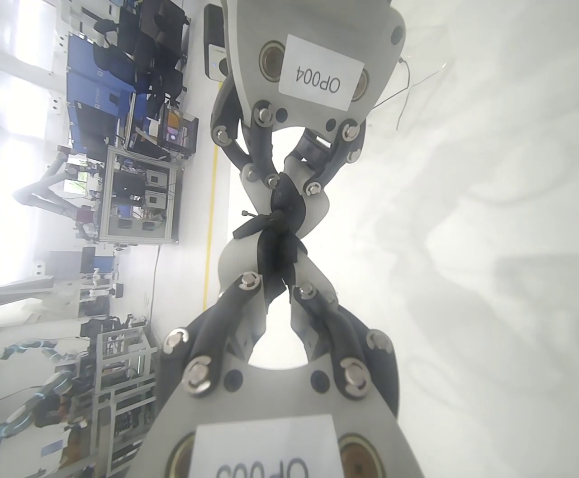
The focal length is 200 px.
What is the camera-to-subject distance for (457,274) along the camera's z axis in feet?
0.672

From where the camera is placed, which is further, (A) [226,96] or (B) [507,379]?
(B) [507,379]

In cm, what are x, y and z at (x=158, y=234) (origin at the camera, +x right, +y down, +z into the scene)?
(-177.0, -4.9, 298.7)

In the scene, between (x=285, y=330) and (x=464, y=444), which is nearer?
(x=464, y=444)

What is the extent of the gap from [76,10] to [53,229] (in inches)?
182.26

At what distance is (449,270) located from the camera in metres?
0.210

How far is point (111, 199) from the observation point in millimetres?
2781

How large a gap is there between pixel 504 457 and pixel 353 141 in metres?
0.293

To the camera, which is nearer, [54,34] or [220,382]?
[220,382]

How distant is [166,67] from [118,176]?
2.072m

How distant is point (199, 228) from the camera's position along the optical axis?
2.533 meters

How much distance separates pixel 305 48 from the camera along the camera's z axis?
8.8 cm

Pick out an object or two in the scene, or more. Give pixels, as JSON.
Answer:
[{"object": "black zip tie", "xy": [247, 213]}]

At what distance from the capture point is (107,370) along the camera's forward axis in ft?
10.076

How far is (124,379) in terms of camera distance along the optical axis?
122.69 inches

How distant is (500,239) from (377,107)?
216 millimetres

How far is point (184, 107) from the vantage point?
3.358m

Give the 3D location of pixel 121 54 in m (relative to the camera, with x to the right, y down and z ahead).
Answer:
(-2.330, -2.721, 3.002)
